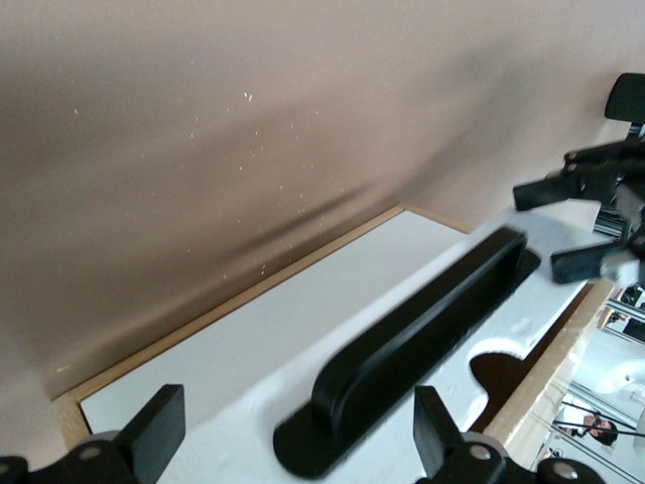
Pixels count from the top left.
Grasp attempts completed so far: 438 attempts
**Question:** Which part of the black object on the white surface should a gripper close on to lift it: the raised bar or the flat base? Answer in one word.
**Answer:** Bar

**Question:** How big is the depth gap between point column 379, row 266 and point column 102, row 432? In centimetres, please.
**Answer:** About 11.3cm.

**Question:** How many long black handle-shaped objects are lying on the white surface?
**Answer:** There is one long black handle-shaped object on the white surface.

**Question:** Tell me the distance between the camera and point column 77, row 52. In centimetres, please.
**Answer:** About 18.4cm.

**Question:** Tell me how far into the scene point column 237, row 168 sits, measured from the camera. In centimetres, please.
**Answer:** About 26.8cm.

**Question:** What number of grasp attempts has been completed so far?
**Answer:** 438 attempts

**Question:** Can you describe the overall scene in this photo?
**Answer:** A long black handle-shaped object rests on a glossy white surface edged with light wood, next to a brownish wall or surface dotted with pale specks. Black gripper fingers reach in from the bottom edge, and more black mechanical parts appear at the right. Behind them on the right is a bright, cluttered background.

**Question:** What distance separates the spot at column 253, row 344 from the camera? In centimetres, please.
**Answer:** About 26.4cm.

